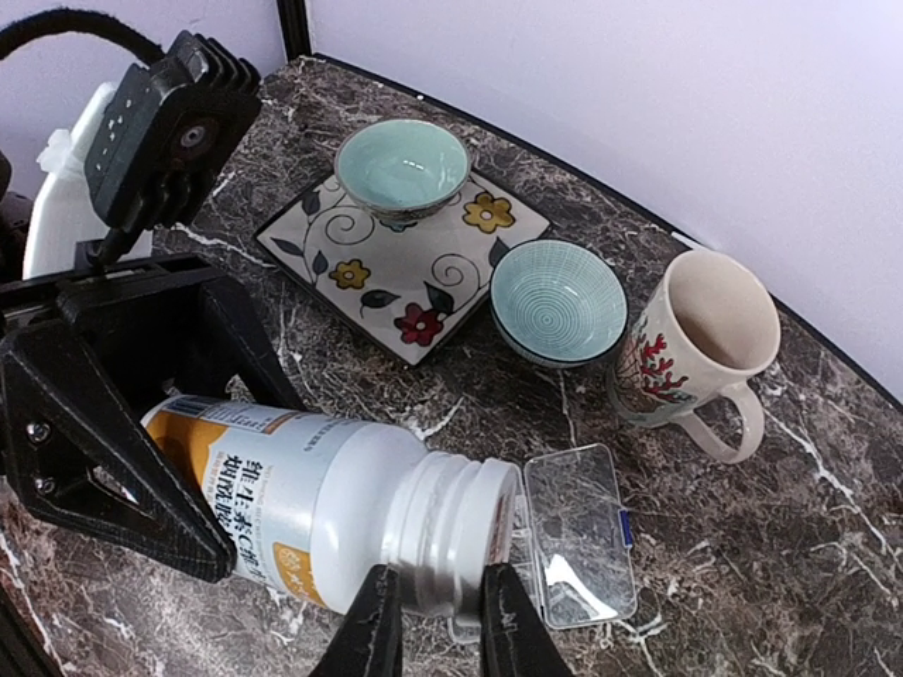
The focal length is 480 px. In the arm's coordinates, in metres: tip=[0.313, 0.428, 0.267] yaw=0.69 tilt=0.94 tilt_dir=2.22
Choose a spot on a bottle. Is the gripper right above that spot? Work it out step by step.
Bottle: at (325, 508)
Where the gripper would land: (424, 580)
Offset right in the picture: about -0.024 m
Offset up in the picture: about 0.015 m
Picture right, in the arm's axes = (cos(yaw), sin(yaw)) = (cos(0.69), sin(0.69)) = (0.771, 0.637)
Picture up, in the arm's axes = (-sin(yaw), cos(yaw)) = (-0.637, 0.771)
Move = offset right * picture right + offset up * picture up = -0.024 * (0.771, 0.637) + 0.015 * (-0.637, 0.771) = (-0.028, -0.004) m
New position = tip + move = (0.313, 0.428) + (-0.028, -0.004) = (0.285, 0.424) m
Distance to move = sqrt((-0.028)^2 + (-0.004)^2) = 0.028 m
Lined up (within 0.02 m)? 0.028 >= 0.02, so no
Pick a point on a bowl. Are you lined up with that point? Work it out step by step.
Bowl: at (402, 167)
Where the gripper would land: (424, 580)
Offset right in the picture: about -0.024 m
Offset up in the picture: about 0.351 m
Picture right, in the arm's axes = (cos(yaw), sin(yaw)) = (cos(0.69), sin(0.69)) = (0.771, 0.637)
Picture up, in the arm's axes = (-sin(yaw), cos(yaw)) = (-0.637, 0.771)
Move = offset right * picture right + offset up * picture up = -0.024 * (0.771, 0.637) + 0.351 * (-0.637, 0.771) = (-0.242, 0.255) m
New position = tip + move = (0.313, 0.428) + (-0.242, 0.255) = (0.071, 0.683) m
Distance to move = sqrt((-0.242)^2 + 0.255^2) = 0.352 m
Lined up (within 0.02 m)? 0.352 >= 0.02, so no
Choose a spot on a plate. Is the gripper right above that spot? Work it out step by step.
Plate: at (409, 282)
Where the gripper would land: (424, 580)
Offset right in the picture: about -0.014 m
Offset up in the picture: about 0.244 m
Picture right, in the arm's axes = (cos(yaw), sin(yaw)) = (cos(0.69), sin(0.69)) = (0.771, 0.637)
Picture up, in the arm's axes = (-sin(yaw), cos(yaw)) = (-0.637, 0.771)
Move = offset right * picture right + offset up * picture up = -0.014 * (0.771, 0.637) + 0.244 * (-0.637, 0.771) = (-0.166, 0.179) m
New position = tip + move = (0.313, 0.428) + (-0.166, 0.179) = (0.147, 0.607) m
Distance to move = sqrt((-0.166)^2 + 0.179^2) = 0.244 m
Lined up (within 0.02 m)? 0.244 >= 0.02, so no
